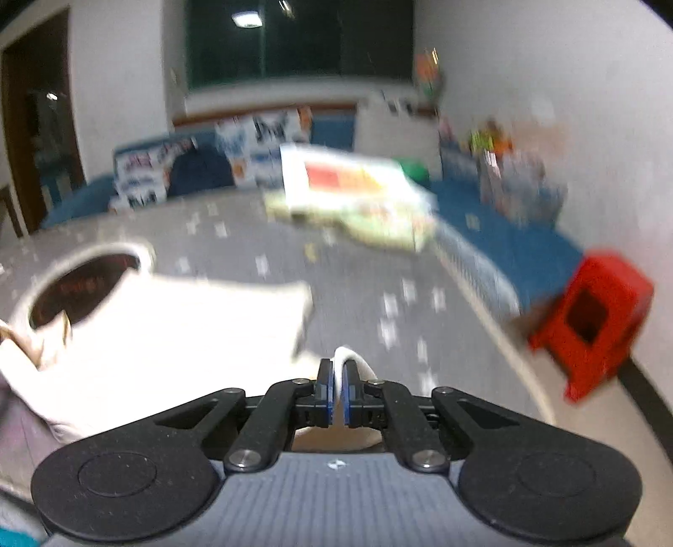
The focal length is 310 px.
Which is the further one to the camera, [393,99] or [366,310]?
[393,99]

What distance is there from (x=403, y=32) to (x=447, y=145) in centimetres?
143.7

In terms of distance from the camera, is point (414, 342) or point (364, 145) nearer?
point (414, 342)

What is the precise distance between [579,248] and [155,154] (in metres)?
2.434

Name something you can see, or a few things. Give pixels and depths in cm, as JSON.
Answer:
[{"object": "red stool", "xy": [589, 320], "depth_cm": 87.2}]

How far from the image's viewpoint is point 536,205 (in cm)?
119.8

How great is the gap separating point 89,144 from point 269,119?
141.1cm

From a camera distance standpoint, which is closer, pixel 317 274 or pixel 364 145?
pixel 317 274

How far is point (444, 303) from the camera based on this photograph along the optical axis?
36.6 centimetres

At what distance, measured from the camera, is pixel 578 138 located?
3.307 feet

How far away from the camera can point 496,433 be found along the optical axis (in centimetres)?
6.0

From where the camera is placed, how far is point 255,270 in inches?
16.55

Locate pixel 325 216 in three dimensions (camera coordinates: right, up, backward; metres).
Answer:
(-0.019, 0.124, -0.514)

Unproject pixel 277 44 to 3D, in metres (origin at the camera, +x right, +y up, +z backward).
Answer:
(-0.519, 2.135, -2.049)

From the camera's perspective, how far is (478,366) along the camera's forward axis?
11.28 inches

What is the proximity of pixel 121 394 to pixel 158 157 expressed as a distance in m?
1.901

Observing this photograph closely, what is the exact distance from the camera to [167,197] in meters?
1.477

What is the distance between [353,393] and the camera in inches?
3.92
